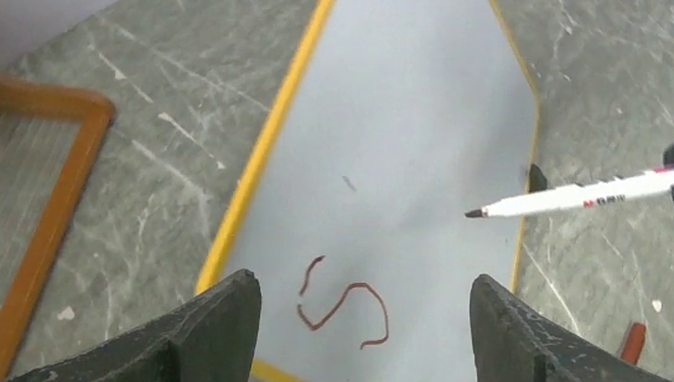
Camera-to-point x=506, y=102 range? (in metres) 0.454
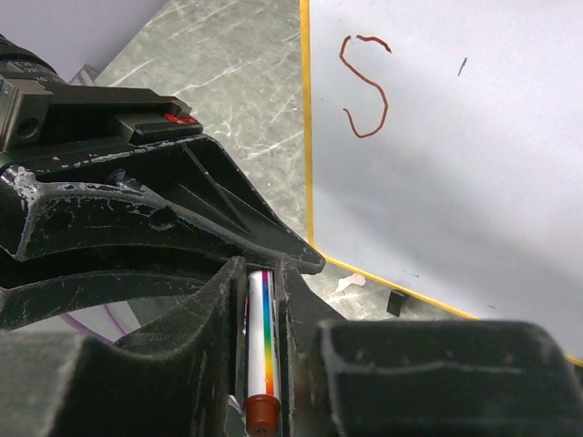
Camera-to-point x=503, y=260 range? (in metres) 0.303
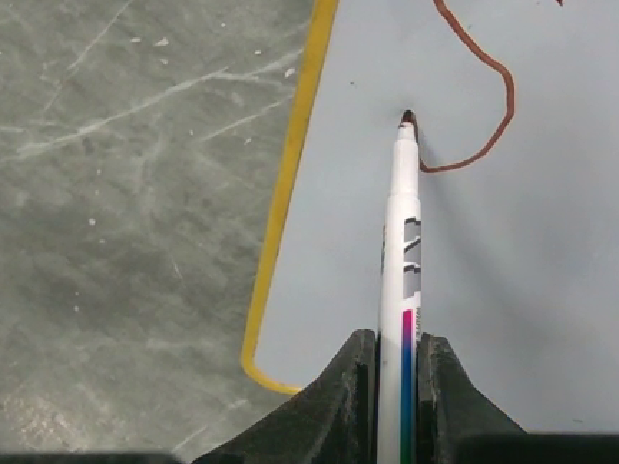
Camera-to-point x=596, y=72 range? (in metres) 0.176
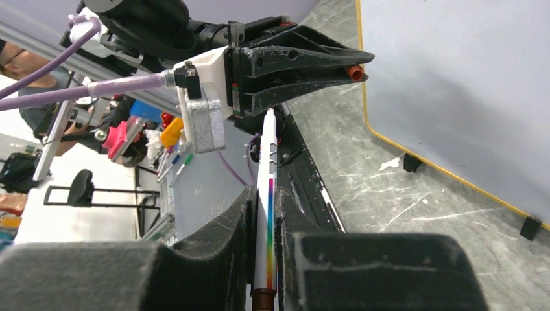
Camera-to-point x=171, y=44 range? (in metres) 0.253
